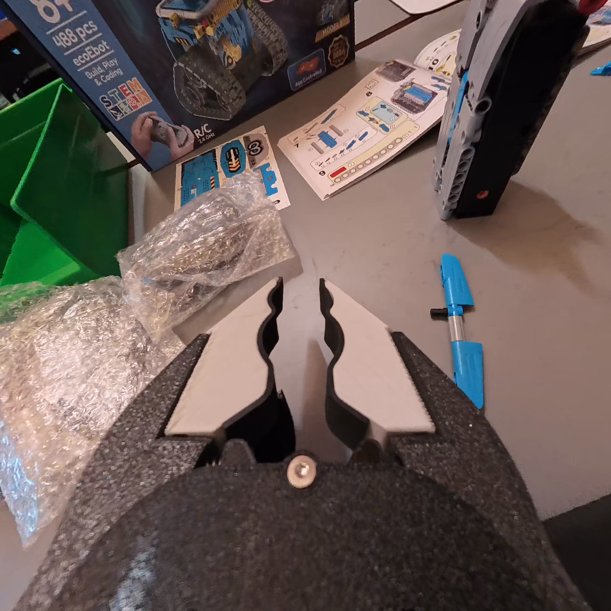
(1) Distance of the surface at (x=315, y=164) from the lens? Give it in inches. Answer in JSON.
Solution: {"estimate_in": 10.4}
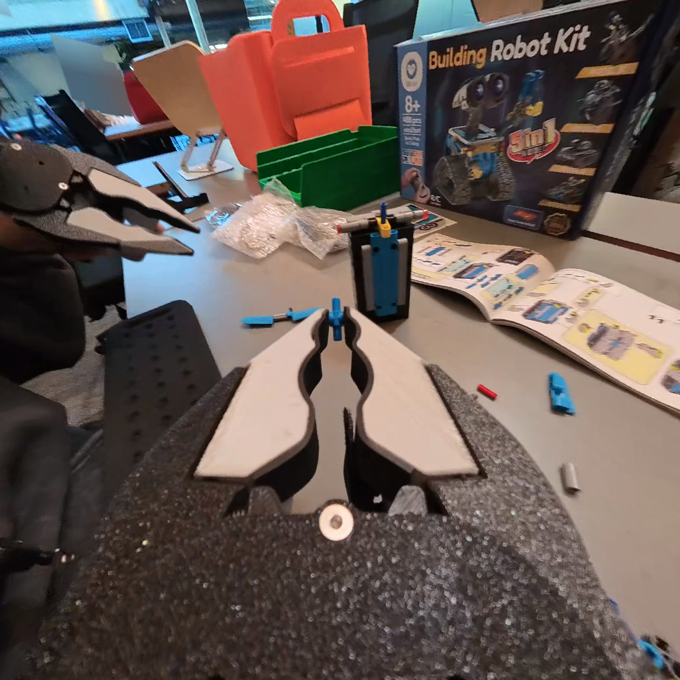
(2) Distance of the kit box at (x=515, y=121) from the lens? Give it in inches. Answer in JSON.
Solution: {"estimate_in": 14.3}
